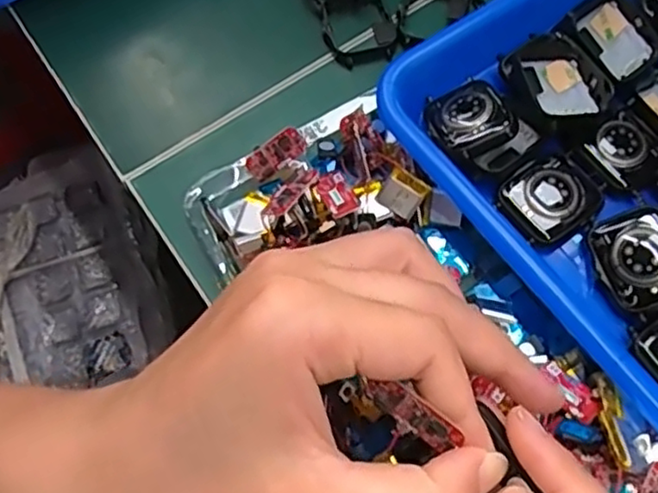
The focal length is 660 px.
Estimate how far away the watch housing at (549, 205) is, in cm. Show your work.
Edge pixels: (516, 227), (581, 168)
Actual size ≈ 4.0 cm
Apparent size = √((581 − 516)² + (227 − 168)²) = 88 px
Depth = focal length × actual size / apparent size = 660 × 4.0 / 88 = 30.0 cm
